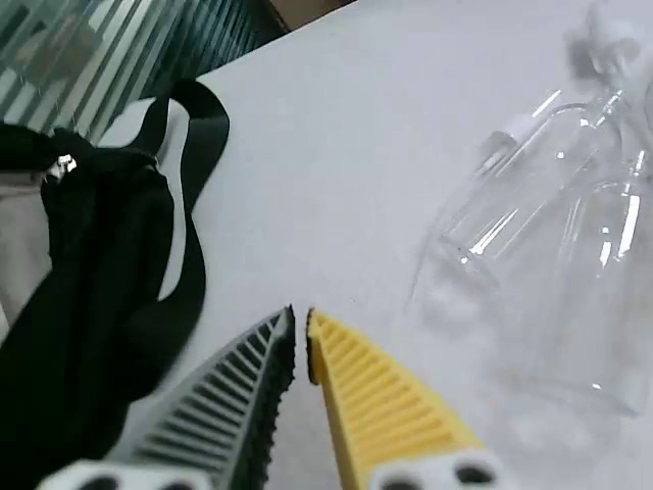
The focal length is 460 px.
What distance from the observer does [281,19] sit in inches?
41.17

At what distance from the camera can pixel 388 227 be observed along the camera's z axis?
29.7cm

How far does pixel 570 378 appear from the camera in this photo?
0.661 feet

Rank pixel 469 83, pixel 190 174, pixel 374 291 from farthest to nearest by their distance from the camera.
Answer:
1. pixel 190 174
2. pixel 469 83
3. pixel 374 291

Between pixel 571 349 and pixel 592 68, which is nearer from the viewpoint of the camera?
pixel 571 349

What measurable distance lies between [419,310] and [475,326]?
0.032 meters

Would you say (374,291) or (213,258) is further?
(213,258)

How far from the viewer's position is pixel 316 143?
380 millimetres

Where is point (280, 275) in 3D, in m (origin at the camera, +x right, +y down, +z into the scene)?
(-0.033, 0.020, 0.322)

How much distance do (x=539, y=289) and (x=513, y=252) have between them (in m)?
0.025

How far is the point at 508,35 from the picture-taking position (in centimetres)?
33.7

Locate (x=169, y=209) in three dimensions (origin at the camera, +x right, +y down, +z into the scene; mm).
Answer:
(-145, -34, 426)

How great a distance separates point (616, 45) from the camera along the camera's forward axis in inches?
11.02

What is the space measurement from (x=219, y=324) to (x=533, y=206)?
0.712ft

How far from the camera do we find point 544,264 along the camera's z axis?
23.3cm

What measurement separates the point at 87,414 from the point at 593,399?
319mm

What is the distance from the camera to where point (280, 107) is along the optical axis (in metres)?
0.437

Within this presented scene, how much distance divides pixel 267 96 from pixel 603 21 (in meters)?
0.288

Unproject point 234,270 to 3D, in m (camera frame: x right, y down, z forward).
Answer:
(-0.070, 0.018, 0.349)

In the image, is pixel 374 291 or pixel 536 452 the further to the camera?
pixel 374 291

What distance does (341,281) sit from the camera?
0.292m

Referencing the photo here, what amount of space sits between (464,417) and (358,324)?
0.257 ft

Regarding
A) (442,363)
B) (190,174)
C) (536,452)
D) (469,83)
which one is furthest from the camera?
(190,174)
